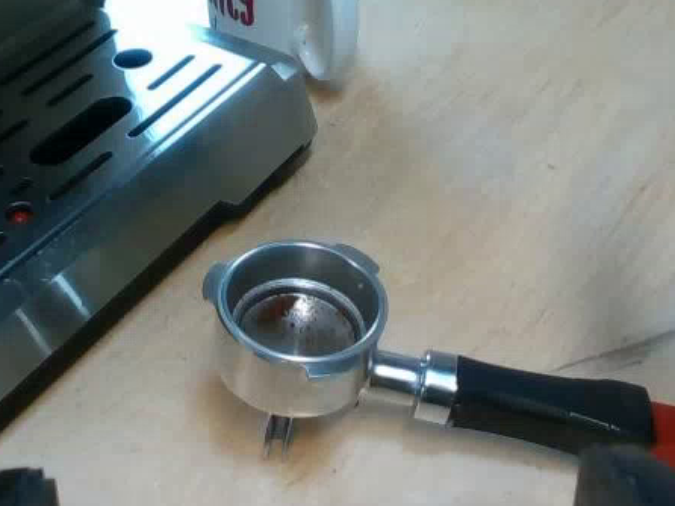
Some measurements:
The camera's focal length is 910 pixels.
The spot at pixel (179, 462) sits 338 mm from the camera.
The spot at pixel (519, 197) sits 457 mm from the camera.
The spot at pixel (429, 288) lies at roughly 409 mm from the camera.
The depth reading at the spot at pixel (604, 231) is 438 mm.
